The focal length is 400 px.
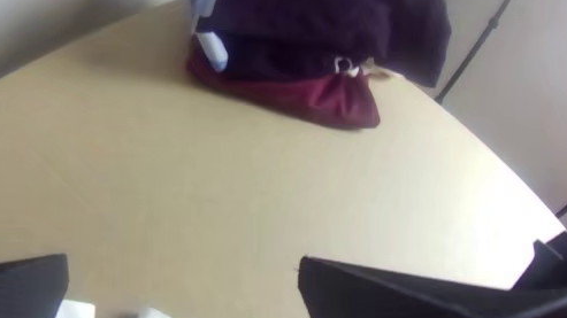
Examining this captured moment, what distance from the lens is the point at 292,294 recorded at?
283mm

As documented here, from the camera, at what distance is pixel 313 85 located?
1.316ft

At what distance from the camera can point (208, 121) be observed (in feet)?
1.18

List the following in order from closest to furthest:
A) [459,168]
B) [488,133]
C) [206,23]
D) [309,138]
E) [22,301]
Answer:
[22,301]
[206,23]
[309,138]
[459,168]
[488,133]

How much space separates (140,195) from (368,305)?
0.24m

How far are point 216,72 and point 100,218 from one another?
18.3 centimetres

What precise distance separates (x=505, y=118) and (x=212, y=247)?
141.2 cm

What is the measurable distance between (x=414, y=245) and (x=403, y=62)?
190mm

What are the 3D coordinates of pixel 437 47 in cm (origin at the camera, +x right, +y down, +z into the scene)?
(17.4, -11.9, 40.3)

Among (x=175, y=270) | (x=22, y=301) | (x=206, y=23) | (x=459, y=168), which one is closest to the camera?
(x=22, y=301)

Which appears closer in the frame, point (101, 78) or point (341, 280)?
point (341, 280)

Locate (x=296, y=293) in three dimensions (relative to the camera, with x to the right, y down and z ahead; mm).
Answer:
(13, 99, 285)

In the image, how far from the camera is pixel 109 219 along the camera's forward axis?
10.38 inches

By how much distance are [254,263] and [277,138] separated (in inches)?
5.22

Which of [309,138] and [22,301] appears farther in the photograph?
[309,138]

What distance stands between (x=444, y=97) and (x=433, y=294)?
143.7cm

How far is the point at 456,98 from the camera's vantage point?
1361 mm

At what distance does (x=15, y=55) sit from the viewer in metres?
0.42

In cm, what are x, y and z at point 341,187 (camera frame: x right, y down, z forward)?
(5.4, 2.6, 36.8)

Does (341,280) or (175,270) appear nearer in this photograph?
(341,280)

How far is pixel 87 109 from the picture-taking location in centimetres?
31.7

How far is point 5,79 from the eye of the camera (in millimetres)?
303

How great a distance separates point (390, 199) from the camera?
1.260 ft
